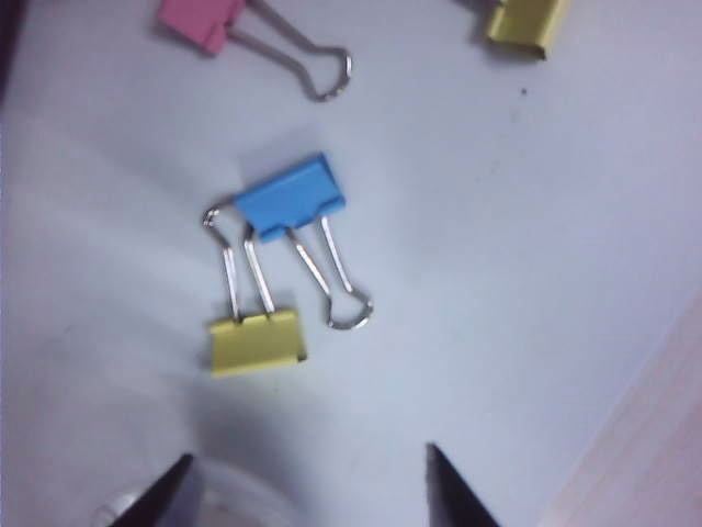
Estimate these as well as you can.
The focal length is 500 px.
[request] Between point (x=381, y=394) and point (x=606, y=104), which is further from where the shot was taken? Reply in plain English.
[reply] Point (x=381, y=394) sits farther back.
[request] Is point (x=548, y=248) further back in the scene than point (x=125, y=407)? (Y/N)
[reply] N
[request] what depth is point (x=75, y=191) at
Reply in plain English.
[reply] Roughly 0.144 m from the viewpoint.
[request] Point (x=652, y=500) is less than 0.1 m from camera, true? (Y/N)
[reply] N
